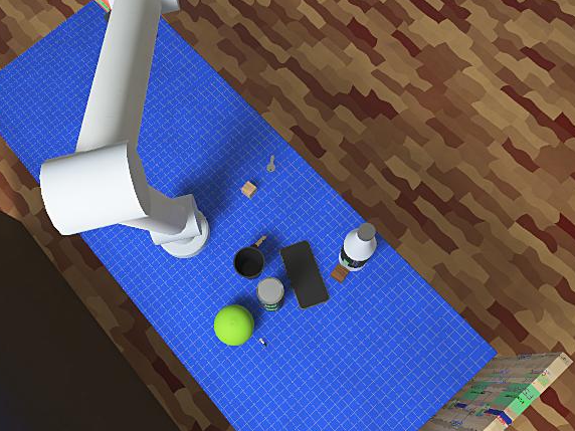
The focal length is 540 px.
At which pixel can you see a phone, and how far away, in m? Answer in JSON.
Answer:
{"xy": [304, 274], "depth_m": 1.165}

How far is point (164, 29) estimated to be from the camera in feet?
4.432

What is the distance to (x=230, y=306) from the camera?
109.5cm

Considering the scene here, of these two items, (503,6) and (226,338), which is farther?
(503,6)

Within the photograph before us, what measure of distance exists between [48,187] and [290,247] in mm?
695

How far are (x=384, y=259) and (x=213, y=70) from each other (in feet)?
1.999

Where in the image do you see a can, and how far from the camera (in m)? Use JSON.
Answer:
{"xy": [270, 293], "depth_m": 1.028}

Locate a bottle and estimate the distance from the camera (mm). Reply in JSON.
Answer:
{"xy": [358, 247], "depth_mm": 1015}

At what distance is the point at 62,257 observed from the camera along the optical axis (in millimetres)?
1877

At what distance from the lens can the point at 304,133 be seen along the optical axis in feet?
6.567

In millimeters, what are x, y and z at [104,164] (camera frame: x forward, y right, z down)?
(549, -191, -53)

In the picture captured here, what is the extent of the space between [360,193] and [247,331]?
0.969m

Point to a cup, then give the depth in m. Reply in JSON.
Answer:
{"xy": [249, 262], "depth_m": 1.178}

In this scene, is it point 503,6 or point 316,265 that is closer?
point 316,265

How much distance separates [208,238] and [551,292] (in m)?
1.232

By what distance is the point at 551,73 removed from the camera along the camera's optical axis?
6.743 ft

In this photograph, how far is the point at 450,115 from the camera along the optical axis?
2.014 meters

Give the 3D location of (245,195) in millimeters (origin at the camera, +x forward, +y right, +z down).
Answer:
(1223, -95, -45)

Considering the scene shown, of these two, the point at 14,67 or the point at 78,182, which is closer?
the point at 78,182

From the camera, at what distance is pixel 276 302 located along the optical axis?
1032 mm

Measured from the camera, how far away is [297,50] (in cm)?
209.8
